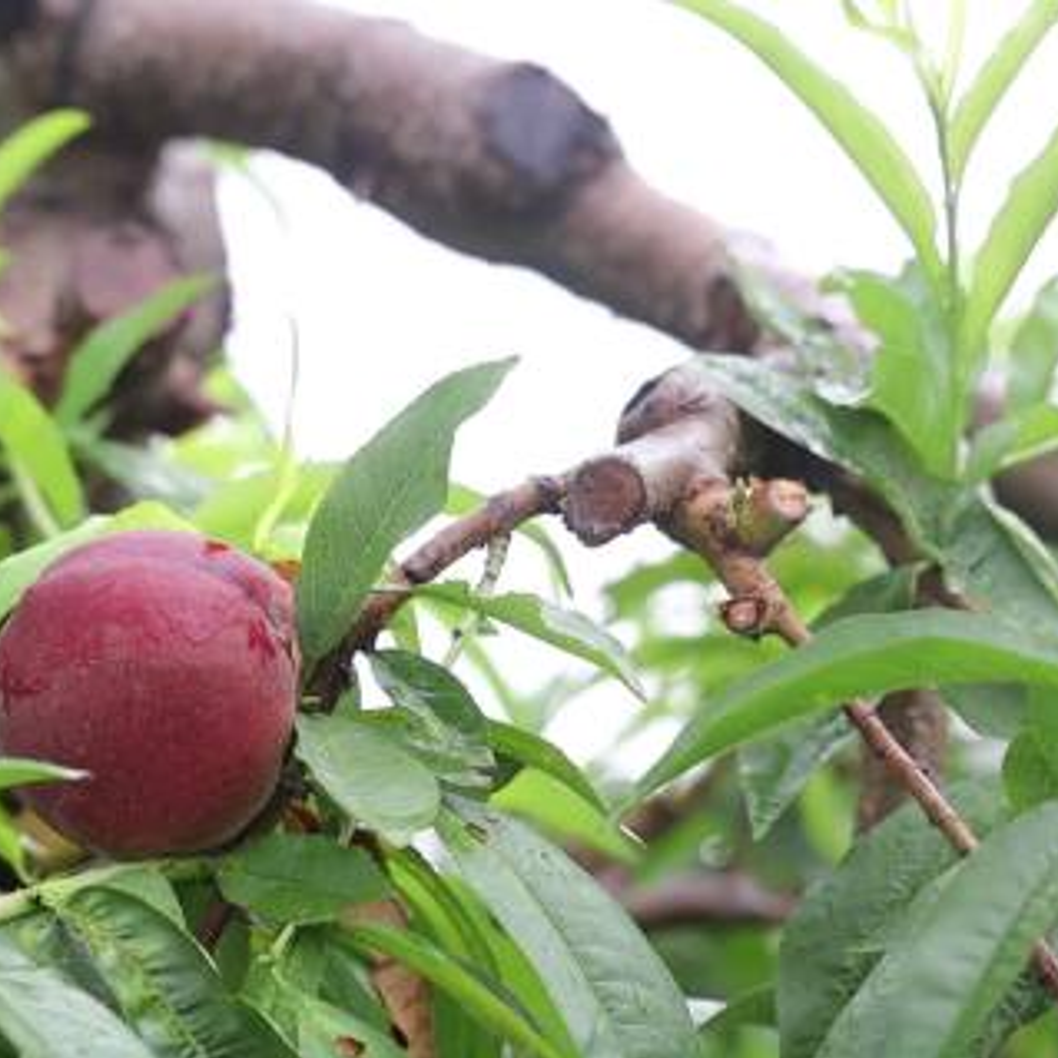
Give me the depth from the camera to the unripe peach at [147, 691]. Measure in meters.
0.844 meters.
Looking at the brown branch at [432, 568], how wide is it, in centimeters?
Close to 0.7 centimeters.
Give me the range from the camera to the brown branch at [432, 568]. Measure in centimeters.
It's 86.0 centimeters away.
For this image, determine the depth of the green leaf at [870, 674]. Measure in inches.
It's 31.7 inches away.
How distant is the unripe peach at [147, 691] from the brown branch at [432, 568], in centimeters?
roughly 6.5 centimeters
